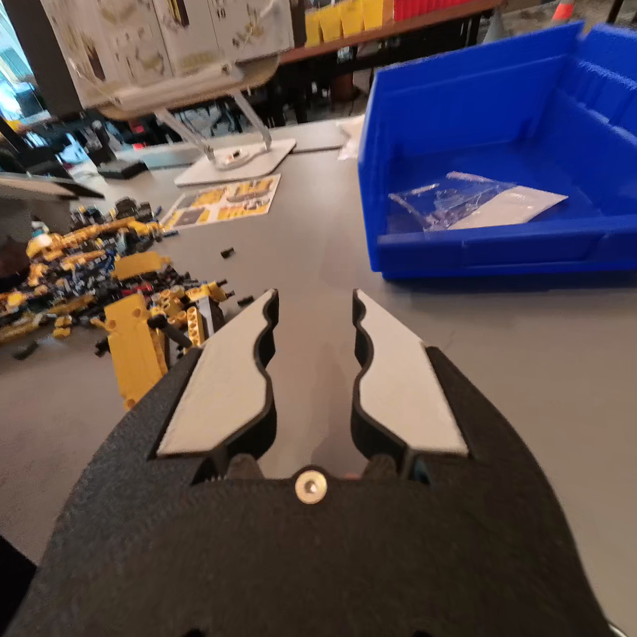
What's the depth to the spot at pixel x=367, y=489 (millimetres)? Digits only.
52

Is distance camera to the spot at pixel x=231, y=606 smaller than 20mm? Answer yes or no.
No

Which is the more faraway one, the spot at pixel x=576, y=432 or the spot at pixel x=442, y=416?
spot at pixel x=576, y=432

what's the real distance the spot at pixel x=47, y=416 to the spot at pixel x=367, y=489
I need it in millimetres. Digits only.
297

